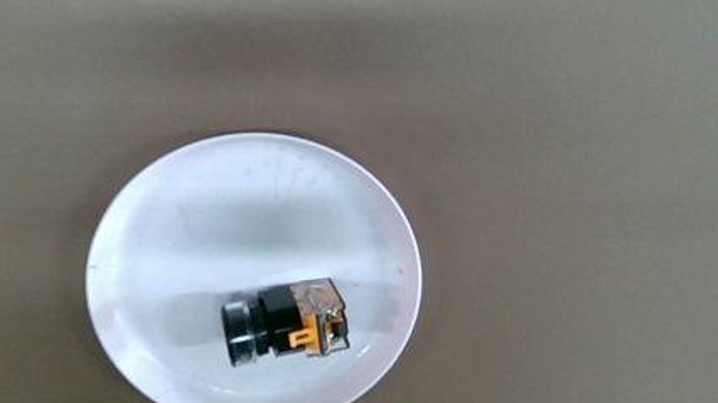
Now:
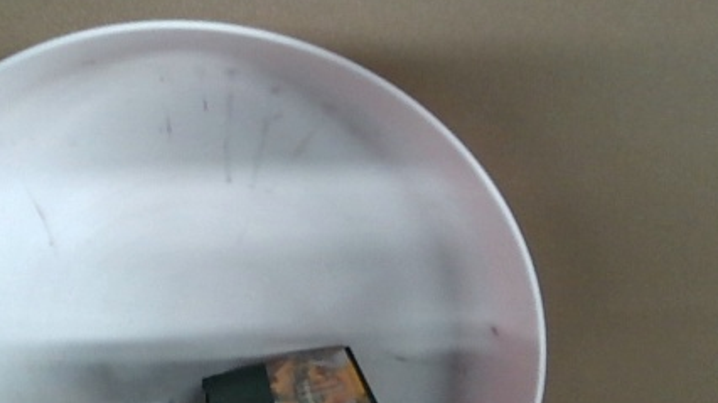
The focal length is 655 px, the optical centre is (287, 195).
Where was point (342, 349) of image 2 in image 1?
[327, 279]
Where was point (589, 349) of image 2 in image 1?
[447, 281]
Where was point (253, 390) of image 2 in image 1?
[285, 297]
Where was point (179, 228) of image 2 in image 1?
[250, 219]
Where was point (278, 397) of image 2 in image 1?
[297, 300]
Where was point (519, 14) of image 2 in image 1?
[415, 125]
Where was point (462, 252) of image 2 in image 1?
[385, 233]
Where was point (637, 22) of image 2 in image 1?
[469, 130]
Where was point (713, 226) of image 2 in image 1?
[505, 223]
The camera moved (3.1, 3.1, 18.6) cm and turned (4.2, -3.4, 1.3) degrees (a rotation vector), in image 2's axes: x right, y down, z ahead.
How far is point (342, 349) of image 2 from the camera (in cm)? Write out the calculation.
In image 1: (327, 279)
Lens distortion: small
Without the rotation = (327, 279) rotated by (-4.2, 3.4, -1.3) degrees = (369, 328)
Shift in x = 369 - 342 = 27 px
Pixels from centre = 369 - 287 = 82 px
Depth = (focal length * move right - pixels from centre * move ahead) / shift = (655 * 3.1 - 82 * 18.6) / 27 = (2030.5 - 1525.2) / 27 = 505.3 / 27 = 18.7 cm
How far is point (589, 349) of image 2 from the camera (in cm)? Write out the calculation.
In image 1: (447, 281)
Lens distortion: small
Without the rotation = (447, 281) rotated by (-4.2, 3.4, -1.3) degrees = (494, 328)
Shift in x = 494 - 589 = -95 px
Pixels from centre = 494 - 287 = 207 px
Depth = (focal length * move right - pixels from centre * move ahead) / shift = (655 * 3.1 - 207 * 18.6) / (-95) = (2030.5 - 3850.2) / (-95) = -1819.7 / (-95) = 19.2 cm
